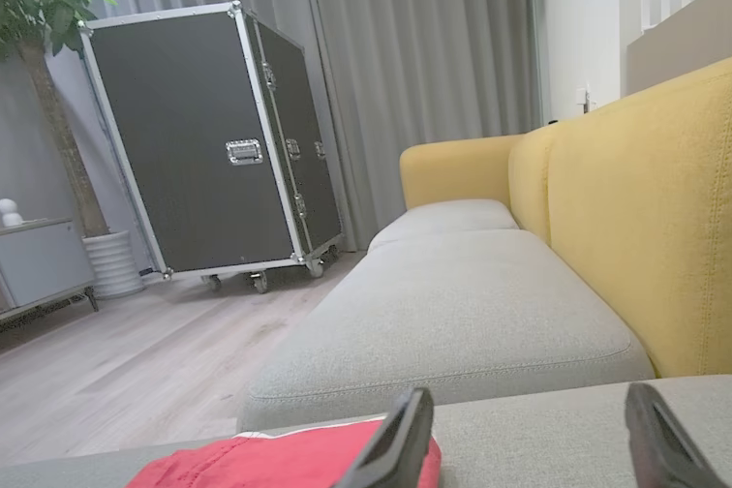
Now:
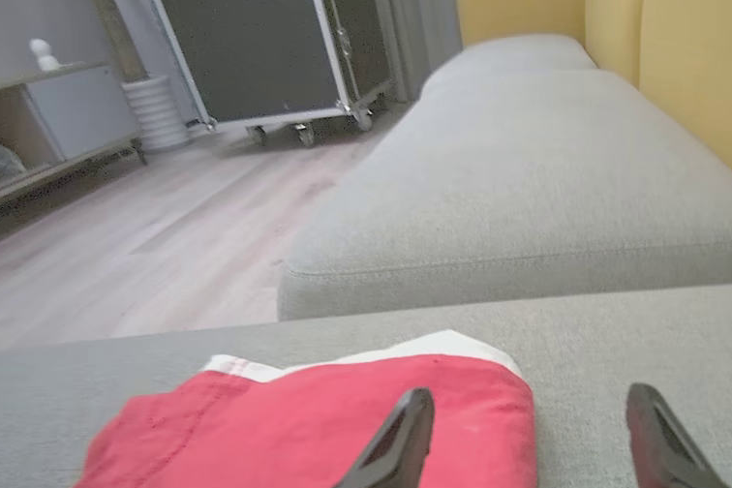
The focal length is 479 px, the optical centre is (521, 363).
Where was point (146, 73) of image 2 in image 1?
[107, 228]
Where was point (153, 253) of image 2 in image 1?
[101, 392]
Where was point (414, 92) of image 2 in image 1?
[363, 245]
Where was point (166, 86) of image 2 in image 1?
[125, 240]
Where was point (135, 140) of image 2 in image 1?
[88, 288]
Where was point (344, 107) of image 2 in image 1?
[297, 259]
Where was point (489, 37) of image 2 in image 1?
[429, 201]
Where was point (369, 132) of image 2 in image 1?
[320, 278]
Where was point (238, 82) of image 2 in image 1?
[199, 238]
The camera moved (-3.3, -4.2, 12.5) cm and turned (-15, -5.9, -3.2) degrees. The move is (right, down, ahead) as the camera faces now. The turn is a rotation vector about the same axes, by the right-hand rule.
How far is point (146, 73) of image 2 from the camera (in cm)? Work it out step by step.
Match in image 1: (107, 228)
Lens distortion: too large to triangulate
Depth by eye ≈ 254.9 cm
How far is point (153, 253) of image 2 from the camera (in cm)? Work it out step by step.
Match in image 1: (101, 392)
Lens distortion: too large to triangulate
Depth by eye ≈ 144.3 cm
